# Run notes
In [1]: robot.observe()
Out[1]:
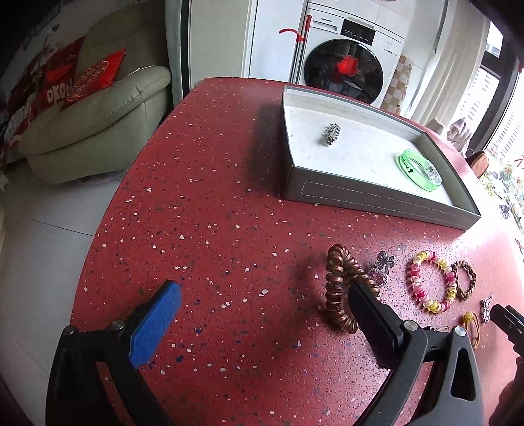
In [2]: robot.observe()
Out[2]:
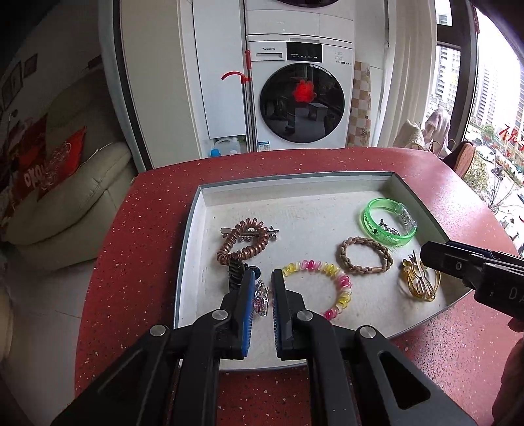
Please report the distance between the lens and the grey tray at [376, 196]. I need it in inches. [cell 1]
6.1 inches
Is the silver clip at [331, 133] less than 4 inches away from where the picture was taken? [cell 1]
no
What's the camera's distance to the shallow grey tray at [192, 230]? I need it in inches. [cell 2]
8.2 inches
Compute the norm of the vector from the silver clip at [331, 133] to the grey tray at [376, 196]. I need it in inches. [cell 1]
4.6 inches
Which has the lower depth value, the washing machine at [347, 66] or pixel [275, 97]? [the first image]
pixel [275, 97]
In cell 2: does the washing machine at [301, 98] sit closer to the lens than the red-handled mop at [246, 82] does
no
